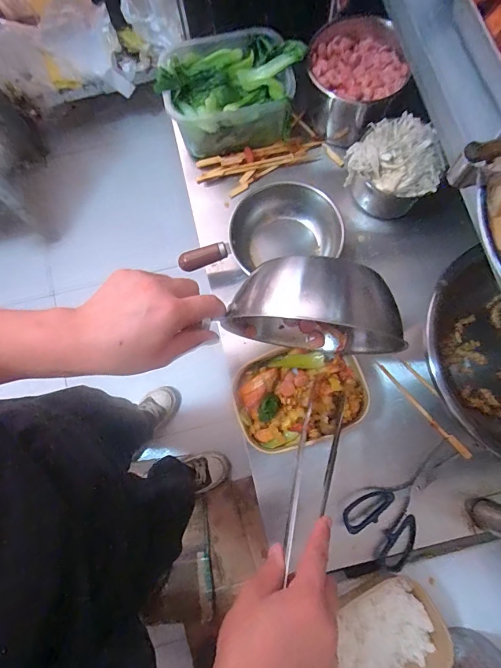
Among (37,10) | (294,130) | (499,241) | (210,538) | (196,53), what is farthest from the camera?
(37,10)

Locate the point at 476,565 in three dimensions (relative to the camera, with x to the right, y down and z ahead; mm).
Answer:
(360, 369, 610)

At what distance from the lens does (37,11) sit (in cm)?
141.9

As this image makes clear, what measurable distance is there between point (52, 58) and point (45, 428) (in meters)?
1.41

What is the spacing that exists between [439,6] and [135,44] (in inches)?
50.93

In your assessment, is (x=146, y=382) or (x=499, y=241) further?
(x=146, y=382)

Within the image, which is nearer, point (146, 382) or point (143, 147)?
point (146, 382)

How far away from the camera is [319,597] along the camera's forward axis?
29.1 cm

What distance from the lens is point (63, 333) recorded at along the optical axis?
0.30 m

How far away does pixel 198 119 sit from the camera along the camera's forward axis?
0.54m

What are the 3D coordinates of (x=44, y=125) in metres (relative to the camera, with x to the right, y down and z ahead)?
(-0.766, -0.774, 1.418)

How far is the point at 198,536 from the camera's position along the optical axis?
1204 mm

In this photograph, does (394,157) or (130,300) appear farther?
(394,157)

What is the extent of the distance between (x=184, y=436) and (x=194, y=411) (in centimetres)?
8.8

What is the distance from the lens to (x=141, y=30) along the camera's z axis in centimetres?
130.5

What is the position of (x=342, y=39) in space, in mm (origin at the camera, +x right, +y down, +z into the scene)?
(141, -452, 586)

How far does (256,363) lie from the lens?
0.49 m

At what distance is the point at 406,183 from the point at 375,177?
0.04m

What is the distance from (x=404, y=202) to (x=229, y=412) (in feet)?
3.01

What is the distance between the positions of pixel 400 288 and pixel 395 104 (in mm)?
273

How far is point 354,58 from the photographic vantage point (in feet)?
1.95

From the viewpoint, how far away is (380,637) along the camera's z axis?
1.647 ft

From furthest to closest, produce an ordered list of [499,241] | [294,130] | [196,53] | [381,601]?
[294,130], [196,53], [381,601], [499,241]
